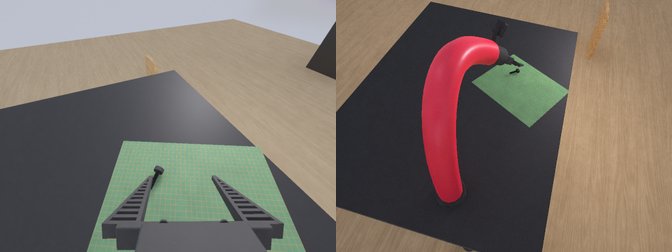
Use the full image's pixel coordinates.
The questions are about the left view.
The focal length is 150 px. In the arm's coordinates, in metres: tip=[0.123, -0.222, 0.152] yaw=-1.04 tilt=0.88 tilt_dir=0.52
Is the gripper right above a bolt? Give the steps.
Bolt: pixel (157, 172)
Going straight down, the gripper lands at: (177, 212)
Gap right in the picture ≈ -0.035 m
Gap up in the picture ≈ 0.066 m
Picture right, in the arm's axes = (cos(yaw), sin(yaw)) = (cos(-1.04), sin(-1.04)) = (0.506, -0.862)
Picture up, in the arm's axes = (-sin(yaw), cos(yaw)) = (0.862, 0.506)
Move = gap right × picture right + gap up × picture up = -0.035 × (0.506, -0.862) + 0.066 × (0.862, 0.506) = (0.039, 0.064) m
New position = tip + move = (0.123, -0.222) + (0.039, 0.064) = (0.162, -0.158) m
Distance to move = √(0.039² + 0.064²) = 0.075 m
Lined up (within 0.02 m)? 0.075 ≥ 0.02, so no
